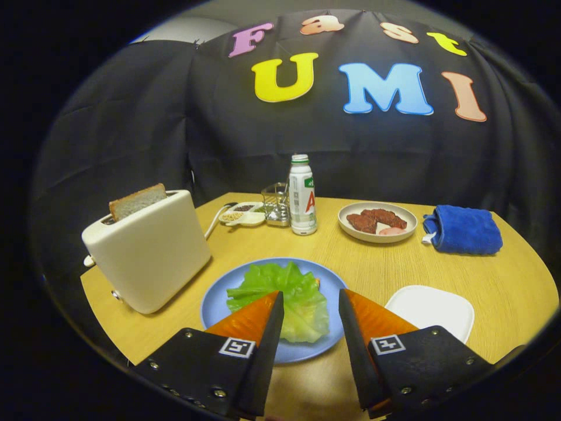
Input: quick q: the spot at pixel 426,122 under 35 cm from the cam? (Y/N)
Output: N
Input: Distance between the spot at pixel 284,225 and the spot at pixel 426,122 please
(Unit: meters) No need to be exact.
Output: The distance is about 0.71 m.
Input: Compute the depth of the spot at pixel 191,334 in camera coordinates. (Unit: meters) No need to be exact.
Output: About 0.07 m from the camera.
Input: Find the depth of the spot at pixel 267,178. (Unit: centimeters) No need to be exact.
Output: The depth is 86 cm.
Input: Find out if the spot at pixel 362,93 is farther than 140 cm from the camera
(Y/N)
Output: N
